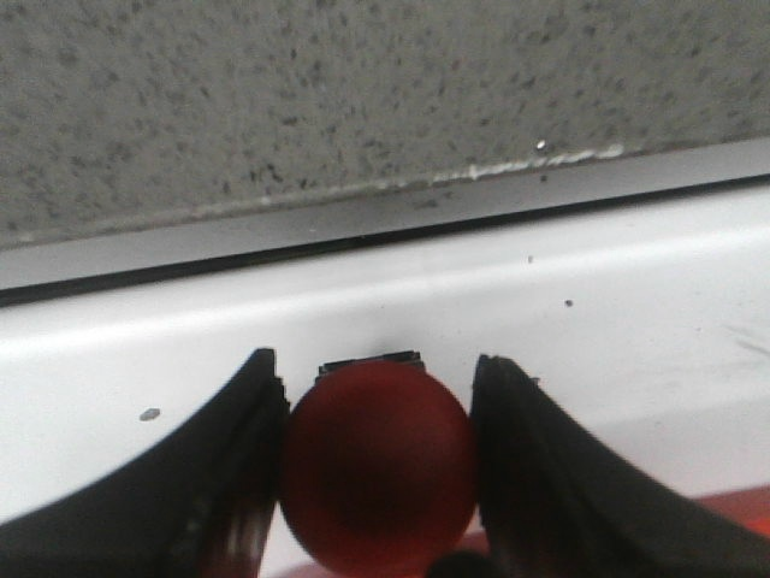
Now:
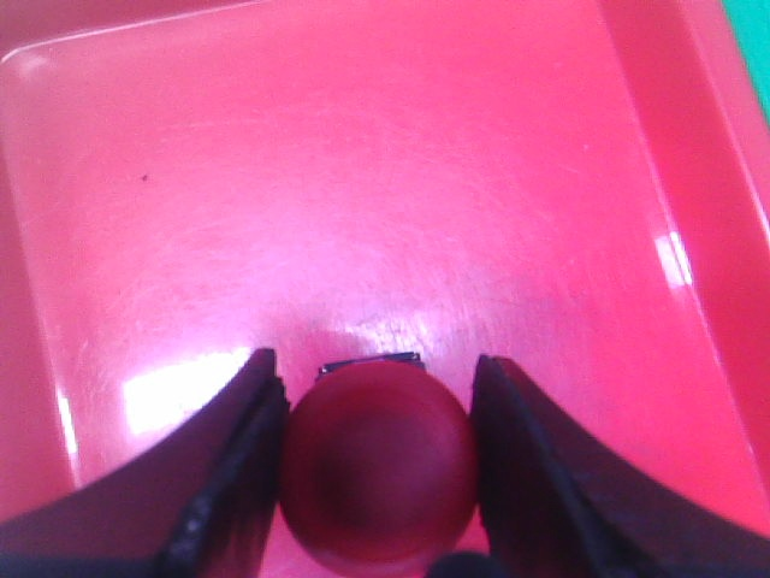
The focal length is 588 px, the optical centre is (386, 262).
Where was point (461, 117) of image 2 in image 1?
out of view
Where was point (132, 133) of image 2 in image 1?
out of view
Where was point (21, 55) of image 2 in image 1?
out of view
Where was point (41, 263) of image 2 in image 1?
out of view
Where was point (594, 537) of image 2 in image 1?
on the gripper
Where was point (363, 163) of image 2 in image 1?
out of view
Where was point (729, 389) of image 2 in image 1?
out of view
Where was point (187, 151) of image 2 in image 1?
out of view
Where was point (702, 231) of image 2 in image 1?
out of view
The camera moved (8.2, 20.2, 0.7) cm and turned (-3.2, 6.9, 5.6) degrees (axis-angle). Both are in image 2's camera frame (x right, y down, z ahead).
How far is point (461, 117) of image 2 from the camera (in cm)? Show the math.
In image 1: out of view, so can't triangulate
Depth ≈ 21.2 cm
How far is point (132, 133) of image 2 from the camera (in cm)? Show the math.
In image 1: out of view, so can't triangulate
Depth ≈ 20.0 cm
